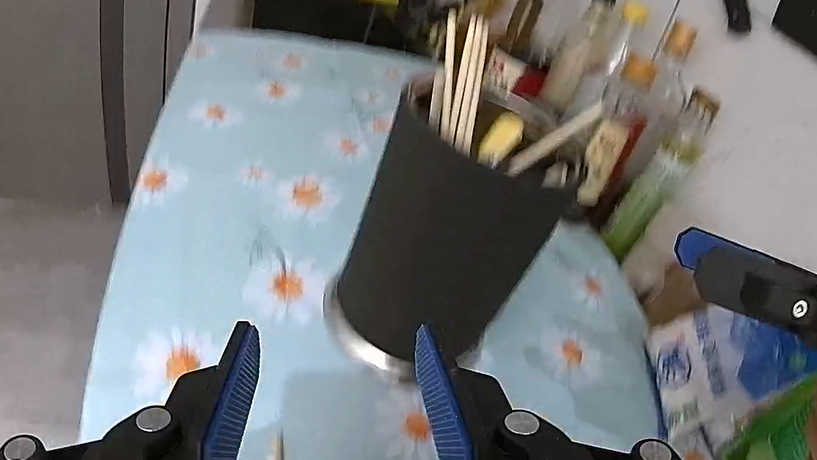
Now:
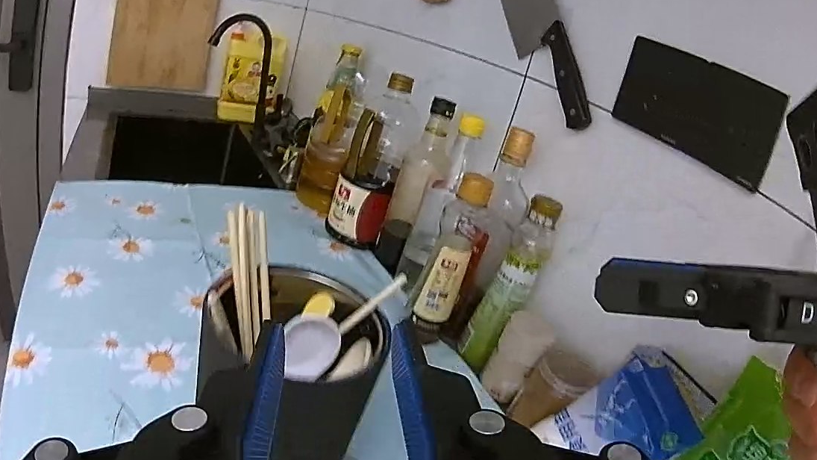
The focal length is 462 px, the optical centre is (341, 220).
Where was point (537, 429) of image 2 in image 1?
[675, 325]
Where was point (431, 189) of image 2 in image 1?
[587, 74]
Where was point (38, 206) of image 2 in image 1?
[164, 71]
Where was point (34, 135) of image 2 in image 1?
[165, 2]
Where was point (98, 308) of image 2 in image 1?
[242, 141]
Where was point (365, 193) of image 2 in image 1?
[520, 71]
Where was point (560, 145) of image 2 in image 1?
[720, 45]
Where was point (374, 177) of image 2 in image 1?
[530, 56]
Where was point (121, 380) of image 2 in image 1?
[263, 210]
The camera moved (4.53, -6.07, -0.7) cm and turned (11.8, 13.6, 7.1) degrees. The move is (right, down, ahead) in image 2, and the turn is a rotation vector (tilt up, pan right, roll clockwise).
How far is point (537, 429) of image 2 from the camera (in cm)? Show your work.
In image 1: (675, 325)
Lens distortion: too large to triangulate
Depth by eye ≈ 36.3 cm
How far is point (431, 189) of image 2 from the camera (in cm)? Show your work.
In image 1: (587, 74)
Lens distortion: too large to triangulate
Depth by eye ≈ 55.7 cm
